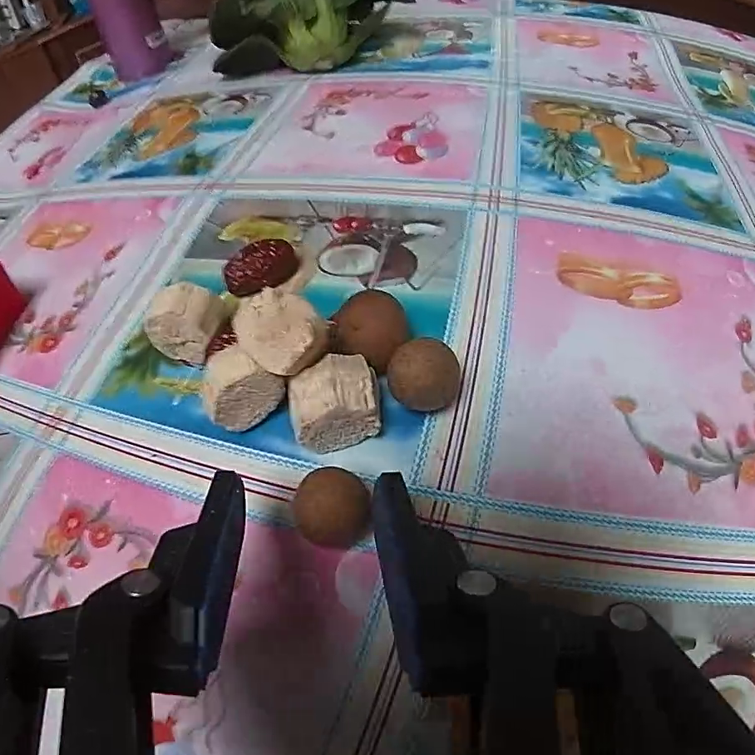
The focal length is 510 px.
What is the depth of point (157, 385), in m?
0.186
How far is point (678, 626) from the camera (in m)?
0.098
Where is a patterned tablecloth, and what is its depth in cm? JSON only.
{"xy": [631, 357], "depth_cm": 15.4}
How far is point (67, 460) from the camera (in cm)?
17.1
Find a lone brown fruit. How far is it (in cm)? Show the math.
Pixel: (332, 505)
Opposite edges: (321, 547), (341, 468)
Apparent size = √((341 − 321)² + (547 − 468)²) = 81 px
True size ≈ 2.2 cm
Distance from the camera = focal length × true size ÷ apparent size = 510 × 2.2 ÷ 81 = 13.9 cm
